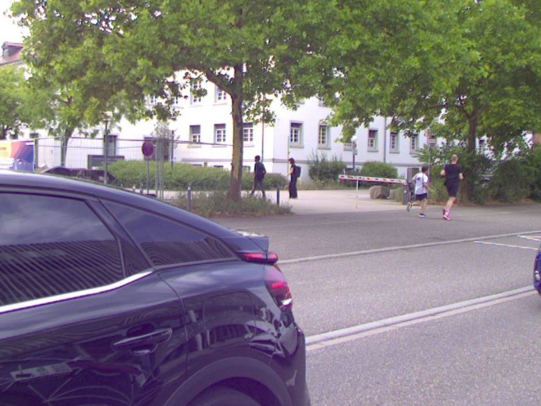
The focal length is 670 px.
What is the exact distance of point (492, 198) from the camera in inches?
1183

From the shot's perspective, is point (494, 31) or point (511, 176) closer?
point (494, 31)

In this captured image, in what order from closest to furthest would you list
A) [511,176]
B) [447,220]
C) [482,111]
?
1. [447,220]
2. [511,176]
3. [482,111]

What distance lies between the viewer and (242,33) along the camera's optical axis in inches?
562

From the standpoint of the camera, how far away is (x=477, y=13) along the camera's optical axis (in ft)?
81.3

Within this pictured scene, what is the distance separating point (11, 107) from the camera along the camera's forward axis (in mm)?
32220

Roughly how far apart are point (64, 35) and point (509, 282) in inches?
440

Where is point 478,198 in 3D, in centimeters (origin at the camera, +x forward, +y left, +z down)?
(2866, -828, -21)

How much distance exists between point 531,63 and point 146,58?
1659 cm

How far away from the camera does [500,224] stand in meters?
19.3

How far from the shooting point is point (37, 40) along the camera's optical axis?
1823 cm

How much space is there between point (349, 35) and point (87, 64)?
6.33 meters

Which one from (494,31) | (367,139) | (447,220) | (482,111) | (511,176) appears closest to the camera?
(447,220)

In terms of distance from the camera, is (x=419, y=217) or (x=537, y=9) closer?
(x=419, y=217)

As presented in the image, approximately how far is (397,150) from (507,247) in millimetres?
38887

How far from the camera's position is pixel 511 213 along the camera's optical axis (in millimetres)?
23770

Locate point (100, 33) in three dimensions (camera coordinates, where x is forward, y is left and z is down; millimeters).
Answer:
(15998, 4219, -4045)

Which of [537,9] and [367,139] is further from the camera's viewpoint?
[367,139]

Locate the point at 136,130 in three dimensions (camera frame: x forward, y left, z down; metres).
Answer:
(44.42, 9.18, -4.72)

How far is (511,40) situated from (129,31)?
624 inches

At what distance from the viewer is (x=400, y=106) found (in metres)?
28.9

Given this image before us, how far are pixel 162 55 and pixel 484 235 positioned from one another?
849 centimetres

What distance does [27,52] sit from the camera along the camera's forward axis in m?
17.1
